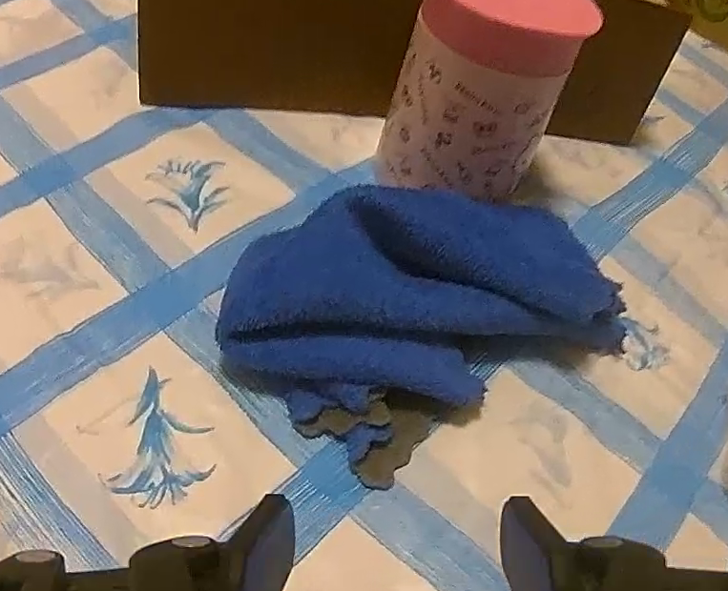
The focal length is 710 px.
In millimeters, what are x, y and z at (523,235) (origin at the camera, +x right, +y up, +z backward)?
(79, 30, -346)

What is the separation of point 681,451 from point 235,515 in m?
0.21

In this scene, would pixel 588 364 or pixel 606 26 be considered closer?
pixel 588 364

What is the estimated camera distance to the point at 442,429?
30.9 centimetres

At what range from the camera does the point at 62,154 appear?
38.1 cm

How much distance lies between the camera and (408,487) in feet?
0.94

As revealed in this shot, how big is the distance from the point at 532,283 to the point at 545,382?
5.4 centimetres

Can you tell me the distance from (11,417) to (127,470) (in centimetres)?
5.8

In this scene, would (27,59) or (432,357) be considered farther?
(27,59)

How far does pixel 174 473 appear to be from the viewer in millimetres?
273

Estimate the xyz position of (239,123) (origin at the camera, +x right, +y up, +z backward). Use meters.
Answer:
(-0.076, 0.105, -0.421)

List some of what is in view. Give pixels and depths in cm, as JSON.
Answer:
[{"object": "pink-lidded patterned canister", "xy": [486, 88], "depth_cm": 32.9}, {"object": "open dark brown box", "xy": [340, 12], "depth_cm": 38.4}, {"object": "crumpled blue towel", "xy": [420, 298], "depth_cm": 30.7}]

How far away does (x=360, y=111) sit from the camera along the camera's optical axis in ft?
1.45

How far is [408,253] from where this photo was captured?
0.32 meters

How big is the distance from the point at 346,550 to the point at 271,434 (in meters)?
0.06

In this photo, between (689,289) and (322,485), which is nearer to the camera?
(322,485)

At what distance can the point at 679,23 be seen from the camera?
1.315 feet

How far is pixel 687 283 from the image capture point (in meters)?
0.40
